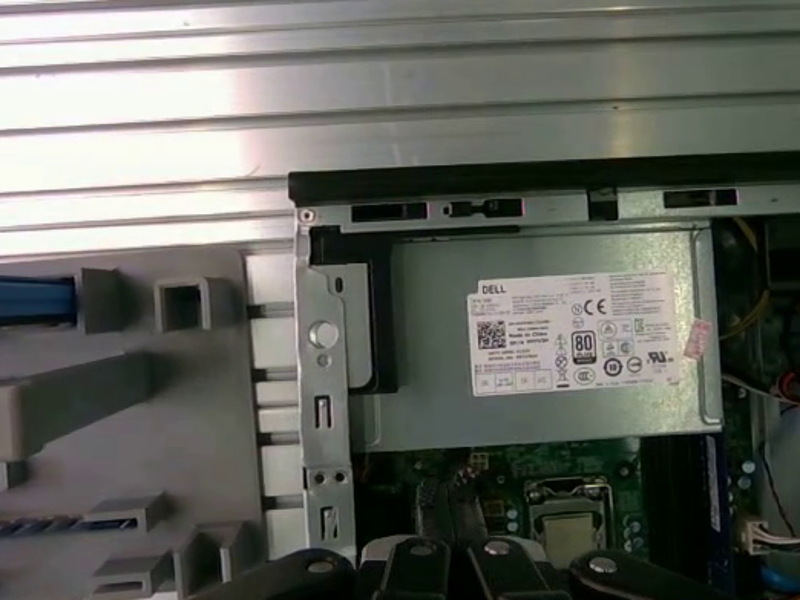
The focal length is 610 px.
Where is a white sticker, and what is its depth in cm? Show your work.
Position in the image: (600, 331)
Edge pixels: (471, 339), (674, 327)
Size in the image = sqrt((674 - 471)**2 + (339 - 327)**2) = 203 px
Real size ~ 7.6 cm
Depth = focal length * real size / size in the image = 610 * 7.6 / 203 = 22.8 cm
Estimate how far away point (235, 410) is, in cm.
37.1
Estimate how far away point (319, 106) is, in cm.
38.3
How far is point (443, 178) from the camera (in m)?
0.211
